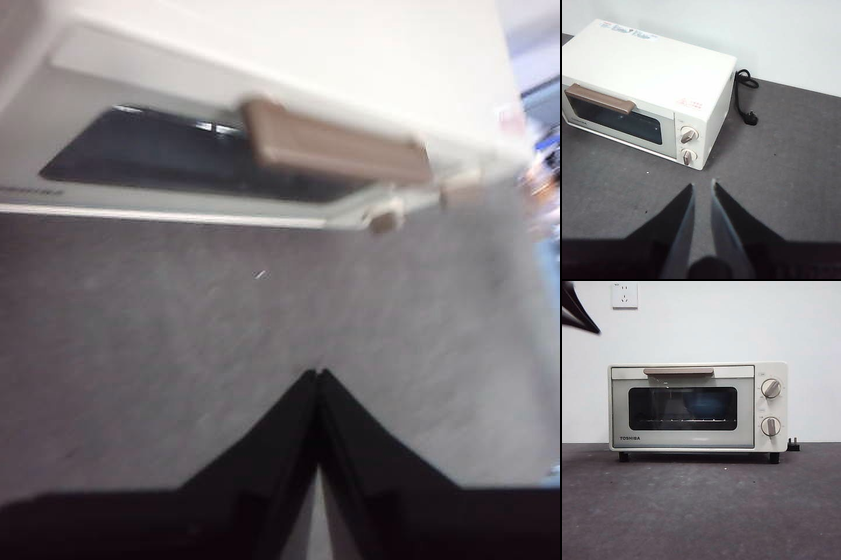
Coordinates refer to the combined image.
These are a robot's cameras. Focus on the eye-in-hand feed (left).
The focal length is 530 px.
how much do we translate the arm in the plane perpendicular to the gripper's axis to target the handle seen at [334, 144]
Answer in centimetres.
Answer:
right: 0.7 cm, up: 4.4 cm
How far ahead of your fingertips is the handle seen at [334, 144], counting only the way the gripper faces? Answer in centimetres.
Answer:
15.0 cm
